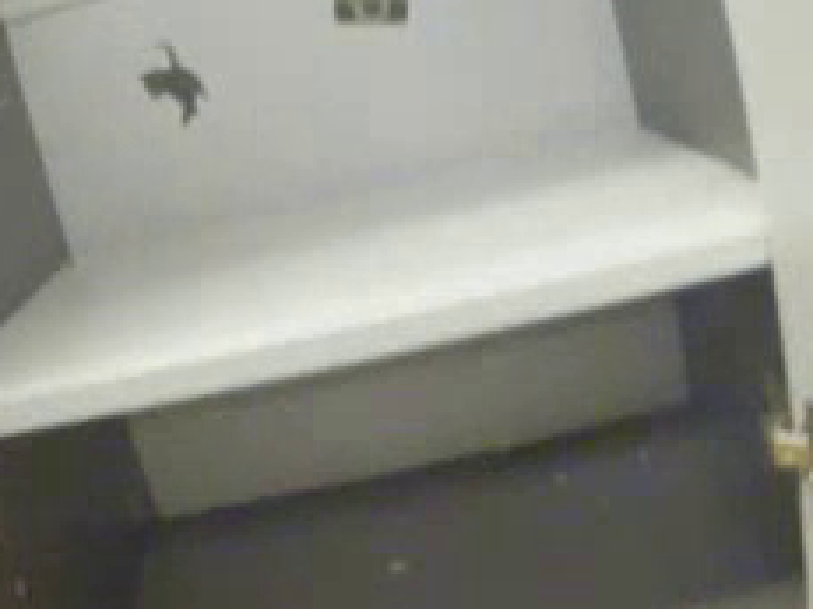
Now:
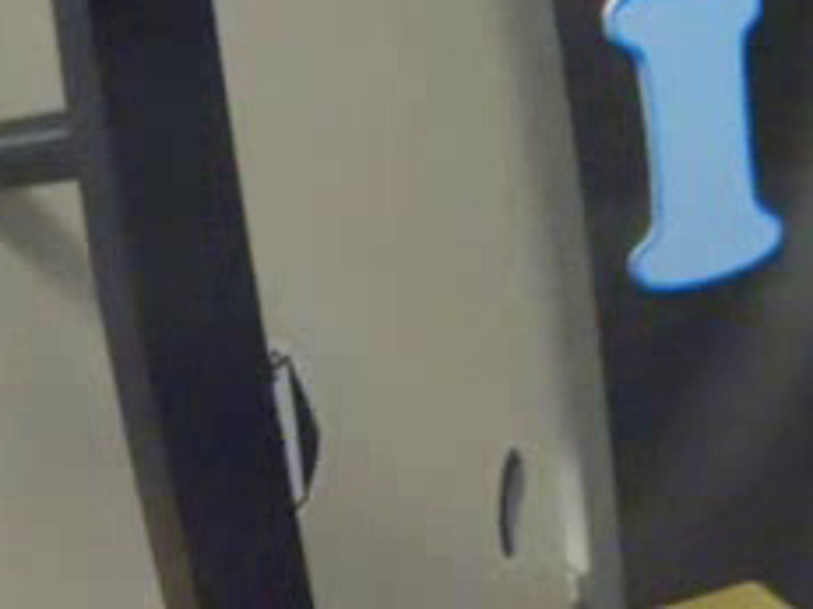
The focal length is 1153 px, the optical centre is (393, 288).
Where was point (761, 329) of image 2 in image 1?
out of view
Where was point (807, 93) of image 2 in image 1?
out of view
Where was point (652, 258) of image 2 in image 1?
out of view
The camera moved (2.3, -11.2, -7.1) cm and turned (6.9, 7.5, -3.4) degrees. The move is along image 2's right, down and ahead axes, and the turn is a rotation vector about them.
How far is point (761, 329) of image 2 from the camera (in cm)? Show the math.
Same point in image 1: out of view, so can't triangulate
Estimated depth ~ 102.0 cm
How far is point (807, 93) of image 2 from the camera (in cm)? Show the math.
Same point in image 1: out of view, so can't triangulate
Estimated depth ~ 100.9 cm
